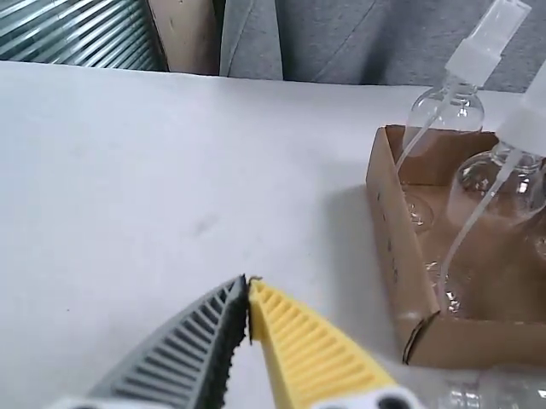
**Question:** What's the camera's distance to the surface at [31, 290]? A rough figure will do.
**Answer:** 29 centimetres.

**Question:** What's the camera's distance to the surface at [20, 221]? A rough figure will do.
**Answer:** 34 centimetres.

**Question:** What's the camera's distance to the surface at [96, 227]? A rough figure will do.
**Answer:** 33 centimetres.

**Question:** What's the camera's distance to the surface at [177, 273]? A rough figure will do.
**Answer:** 30 centimetres.

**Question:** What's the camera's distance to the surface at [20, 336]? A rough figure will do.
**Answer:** 26 centimetres.

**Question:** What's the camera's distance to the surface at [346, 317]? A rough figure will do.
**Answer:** 28 centimetres.

